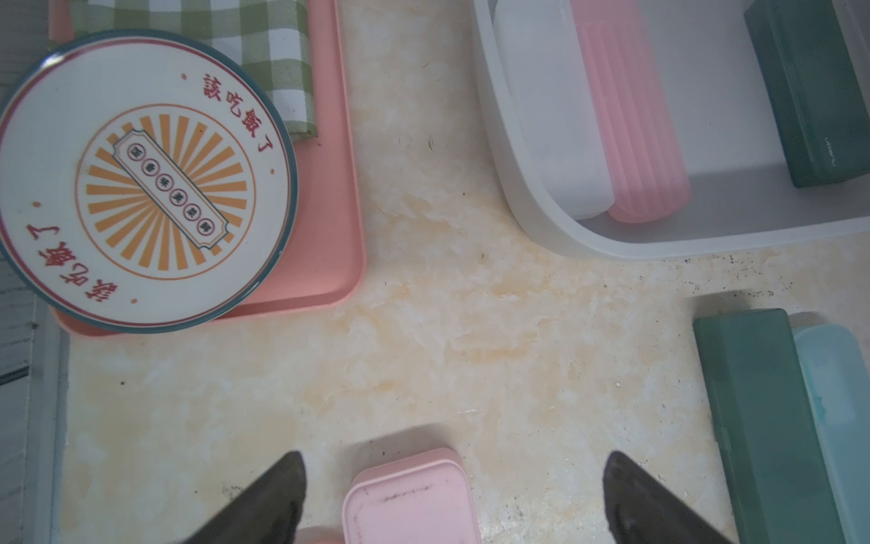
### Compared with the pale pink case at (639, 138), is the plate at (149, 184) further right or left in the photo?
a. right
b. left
b.

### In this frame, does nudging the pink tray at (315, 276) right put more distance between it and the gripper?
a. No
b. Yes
a.

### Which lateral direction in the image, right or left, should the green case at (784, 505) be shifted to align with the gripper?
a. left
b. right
a.

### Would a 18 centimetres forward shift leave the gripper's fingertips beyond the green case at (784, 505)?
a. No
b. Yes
b.

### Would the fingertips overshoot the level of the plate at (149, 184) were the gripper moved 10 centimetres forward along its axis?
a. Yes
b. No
b.

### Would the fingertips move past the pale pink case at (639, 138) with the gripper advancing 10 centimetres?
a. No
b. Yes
a.

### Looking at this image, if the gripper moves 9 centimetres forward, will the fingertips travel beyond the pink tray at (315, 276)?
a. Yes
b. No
b.

